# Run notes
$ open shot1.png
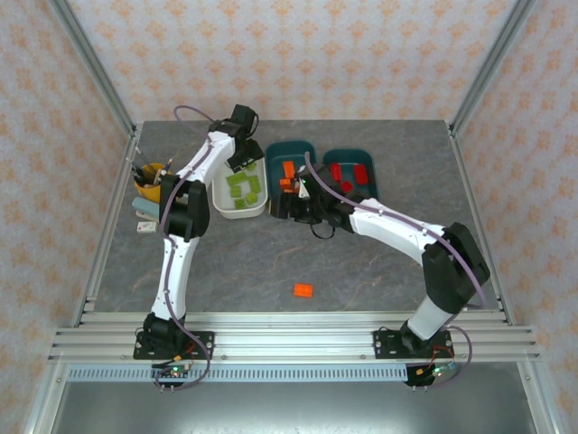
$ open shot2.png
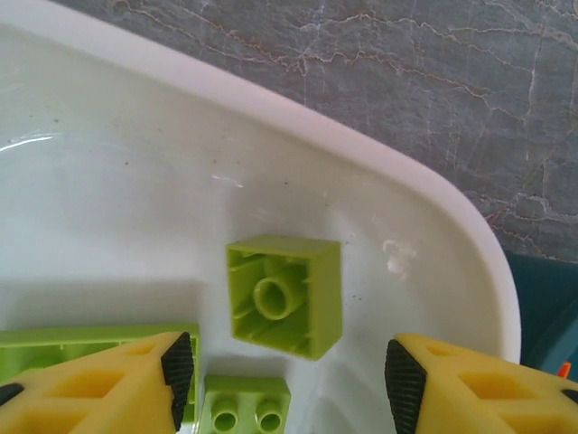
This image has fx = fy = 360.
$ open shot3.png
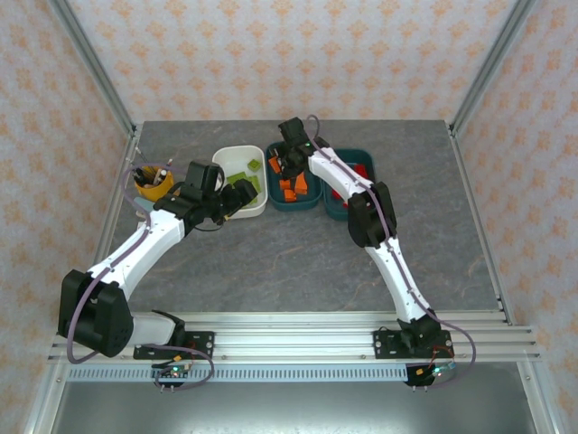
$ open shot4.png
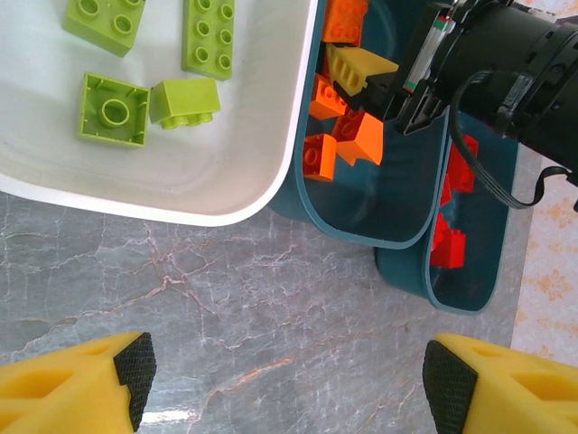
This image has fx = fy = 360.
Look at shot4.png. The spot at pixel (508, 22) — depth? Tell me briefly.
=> Close to 18.1 cm.
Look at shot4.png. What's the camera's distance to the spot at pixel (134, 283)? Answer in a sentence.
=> Its depth is about 21.8 cm.
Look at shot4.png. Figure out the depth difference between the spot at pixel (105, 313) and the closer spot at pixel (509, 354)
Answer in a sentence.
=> That's about 13.2 cm.
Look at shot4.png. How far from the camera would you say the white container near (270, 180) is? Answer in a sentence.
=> I'd say 19.7 cm.
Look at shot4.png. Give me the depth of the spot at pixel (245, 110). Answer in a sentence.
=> That's 22.8 cm.
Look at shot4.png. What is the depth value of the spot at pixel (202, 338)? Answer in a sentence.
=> It's 25.0 cm away.
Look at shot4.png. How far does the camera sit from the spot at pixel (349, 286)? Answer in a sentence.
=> It's about 34.4 cm away.
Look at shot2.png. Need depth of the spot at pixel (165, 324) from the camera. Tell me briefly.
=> Approximately 12.0 cm.
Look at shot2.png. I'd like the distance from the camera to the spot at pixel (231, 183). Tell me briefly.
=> Roughly 11.6 cm from the viewpoint.
